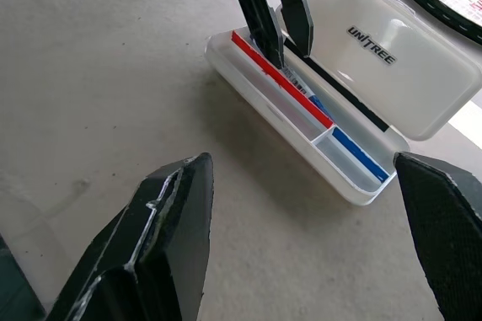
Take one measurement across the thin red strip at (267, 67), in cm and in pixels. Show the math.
True span ≈ 12.2 cm
Edge pixels: (231, 34), (330, 126)
Span in pixels = sqrt((330 - 231)^2 + (126 - 34)^2) = 135 px
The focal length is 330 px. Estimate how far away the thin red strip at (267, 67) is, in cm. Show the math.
Depth = focal length * true span / span in pixels = 330 * 12.2 / 135 = 29.8 cm
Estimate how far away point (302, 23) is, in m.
0.29
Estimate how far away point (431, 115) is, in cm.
27.5
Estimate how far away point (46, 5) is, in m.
0.30
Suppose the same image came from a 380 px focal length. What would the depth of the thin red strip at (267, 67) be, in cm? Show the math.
Depth = focal length * true span / span in pixels = 380 * 12.2 / 135 = 34.3 cm
